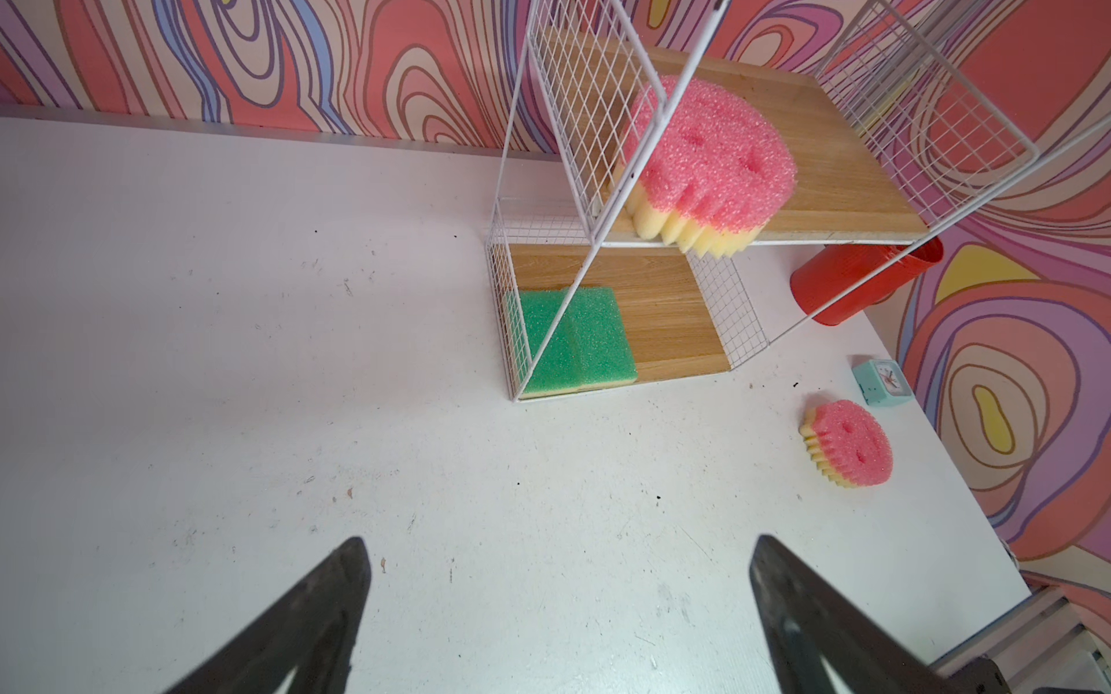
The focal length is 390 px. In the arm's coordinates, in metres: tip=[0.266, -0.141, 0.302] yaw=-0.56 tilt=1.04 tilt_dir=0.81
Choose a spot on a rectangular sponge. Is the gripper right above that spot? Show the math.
Rectangular sponge: at (588, 355)
Spot straight below the gripper: (452, 579)
Gap right in the image: about 0.116 m
Gap up in the image: about 0.200 m
Image right, in the arm's axes = (cos(yaw), sin(yaw)) = (cos(-0.56), sin(-0.56)) = (0.847, -0.531)
Image up, in the arm's axes = (-sin(yaw), cos(yaw)) = (0.531, 0.847)
Move = gap right * image right + gap up * image up = 0.116 * (0.847, -0.531) + 0.200 * (0.531, 0.847) = (0.204, 0.108) m
Goal = tip + move = (0.266, -0.141) + (0.204, 0.108) = (0.470, -0.033) m
Distance to move = sqrt(0.204^2 + 0.108^2) = 0.231 m
Lined up (within 0.02 m)? 0.231 >= 0.02, so no
